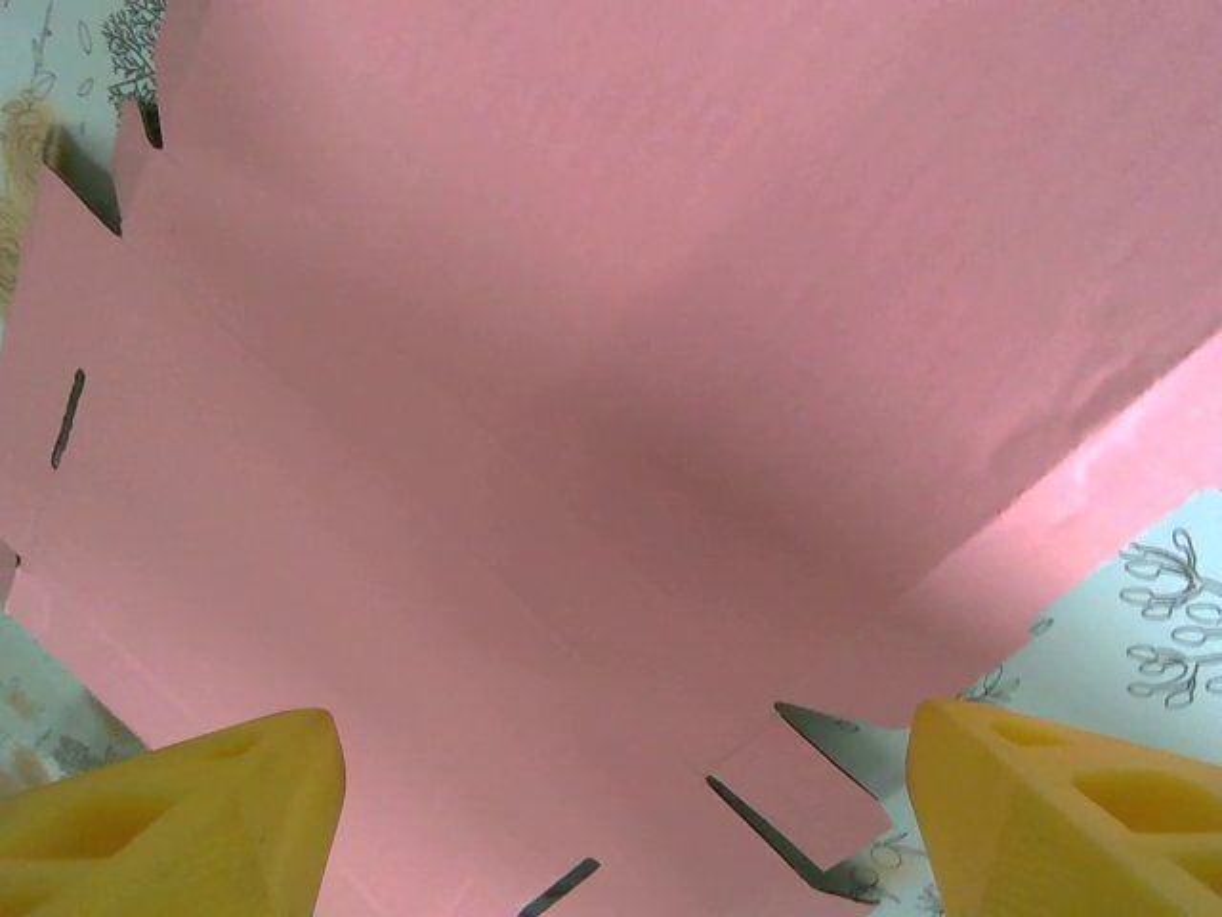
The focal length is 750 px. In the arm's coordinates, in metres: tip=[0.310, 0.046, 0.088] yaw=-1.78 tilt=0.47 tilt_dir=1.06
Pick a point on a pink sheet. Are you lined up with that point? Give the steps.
Pink sheet: pixel (611, 383)
Where the gripper would land: (776, 525)
Offset right in the image ≈ -0.038 m
Offset up in the image ≈ 0.028 m
Image right, in the arm's axes = (cos(yaw), sin(yaw)) = (cos(-1.78), sin(-1.78)) = (-0.208, -0.978)
Image up, in the arm's axes = (-sin(yaw), cos(yaw)) = (0.978, -0.208)
Move = offset right × image right + offset up × image up = -0.038 × (-0.208, -0.978) + 0.028 × (0.978, -0.208) = (0.035, 0.031) m
Goal = tip + move = (0.310, 0.046) + (0.035, 0.031) = (0.345, 0.077) m
Length of the move = √(0.035² + 0.031²) = 0.047 m
Lined up (within 0.02 m)? 0.047 ≥ 0.02, so no
